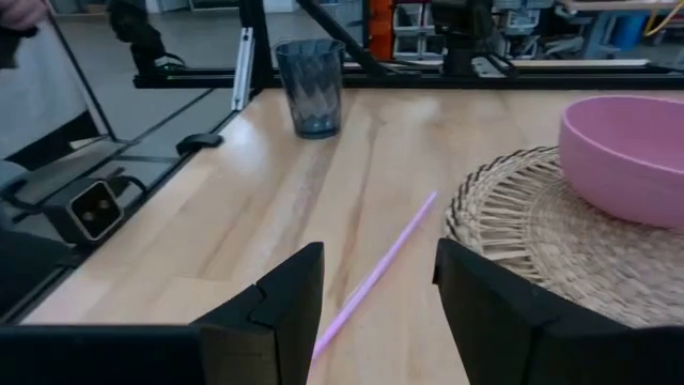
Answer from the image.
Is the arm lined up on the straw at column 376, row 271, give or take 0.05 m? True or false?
False
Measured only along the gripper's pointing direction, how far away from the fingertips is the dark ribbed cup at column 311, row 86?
About 35.9 cm along the axis.
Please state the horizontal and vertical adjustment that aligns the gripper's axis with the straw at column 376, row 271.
It's 1.5 cm to the right and 9.7 cm down in the gripper's frame.
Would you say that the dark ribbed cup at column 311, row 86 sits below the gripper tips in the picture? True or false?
False.
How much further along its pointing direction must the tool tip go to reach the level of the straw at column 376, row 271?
That'd be 13.9 cm.
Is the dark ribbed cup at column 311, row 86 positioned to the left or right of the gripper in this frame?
Left.
